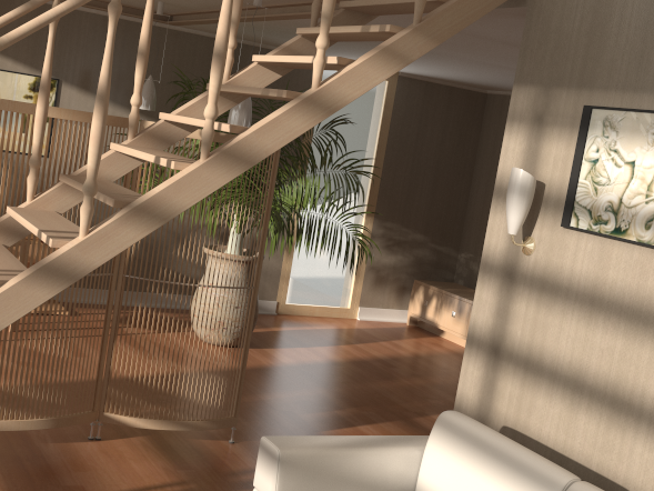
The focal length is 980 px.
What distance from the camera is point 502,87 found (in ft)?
29.8

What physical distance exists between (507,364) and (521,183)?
2.55ft

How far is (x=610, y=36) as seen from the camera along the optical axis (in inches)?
151

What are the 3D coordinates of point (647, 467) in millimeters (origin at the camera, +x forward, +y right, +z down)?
(3500, 1130, 781)

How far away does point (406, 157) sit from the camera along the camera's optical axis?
375 inches

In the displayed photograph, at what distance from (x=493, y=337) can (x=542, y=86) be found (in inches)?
42.9

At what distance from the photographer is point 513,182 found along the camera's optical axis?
13.2 ft

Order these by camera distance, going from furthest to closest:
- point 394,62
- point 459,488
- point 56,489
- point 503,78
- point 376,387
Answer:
point 503,78
point 376,387
point 56,489
point 394,62
point 459,488

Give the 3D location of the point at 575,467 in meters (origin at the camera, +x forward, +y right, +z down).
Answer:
(3.80, 0.95, 0.85)

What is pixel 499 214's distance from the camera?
433cm

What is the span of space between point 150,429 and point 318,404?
137 cm

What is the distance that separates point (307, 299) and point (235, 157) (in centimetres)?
561

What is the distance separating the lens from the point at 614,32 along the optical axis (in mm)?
3824

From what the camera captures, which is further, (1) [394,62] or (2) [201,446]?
(2) [201,446]

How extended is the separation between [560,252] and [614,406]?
2.16 ft

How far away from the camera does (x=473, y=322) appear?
4.42 metres

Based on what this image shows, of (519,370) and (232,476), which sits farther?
(232,476)

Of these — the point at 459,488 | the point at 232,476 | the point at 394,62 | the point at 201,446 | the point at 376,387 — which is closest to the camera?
the point at 459,488

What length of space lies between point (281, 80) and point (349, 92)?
16.1 ft

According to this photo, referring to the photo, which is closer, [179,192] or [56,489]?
[179,192]

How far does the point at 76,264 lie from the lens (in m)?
3.54

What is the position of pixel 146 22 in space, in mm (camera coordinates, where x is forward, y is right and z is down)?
(4454, -823, -1012)

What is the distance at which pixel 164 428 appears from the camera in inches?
198
